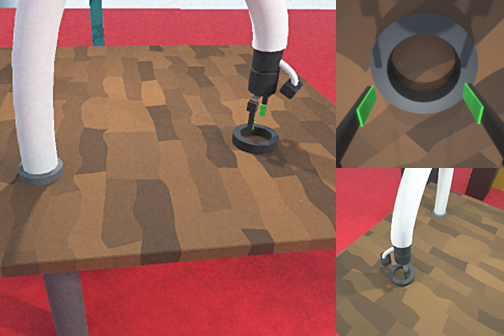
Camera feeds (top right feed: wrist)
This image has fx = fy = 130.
the roll of tape near x=437, y=95 side-to-side offset from the jaws (centimetres; positive means left): -2
Up/down to aim the fingers at the roll of tape near x=437, y=95 (camera frame): down
